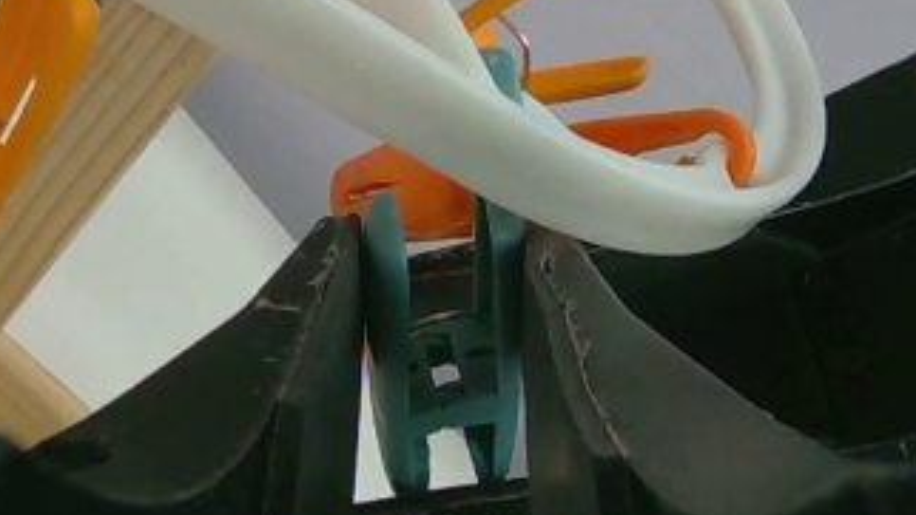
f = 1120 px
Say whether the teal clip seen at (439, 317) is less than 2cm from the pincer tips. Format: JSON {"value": true}
